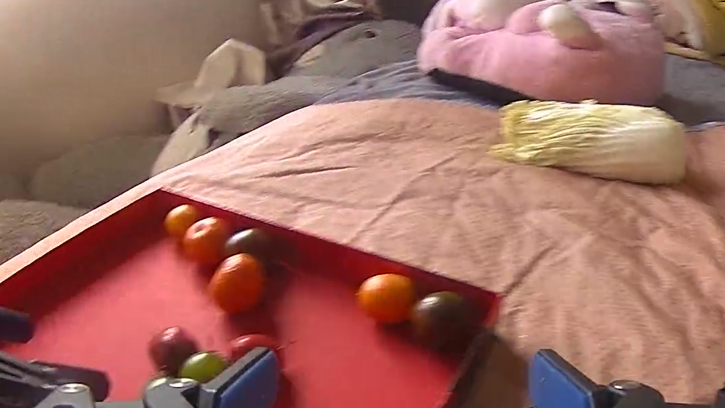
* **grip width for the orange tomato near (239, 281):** 1.6 inches.
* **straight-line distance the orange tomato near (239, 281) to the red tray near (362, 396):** 4.5 inches.
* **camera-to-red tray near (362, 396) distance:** 11.0 inches.
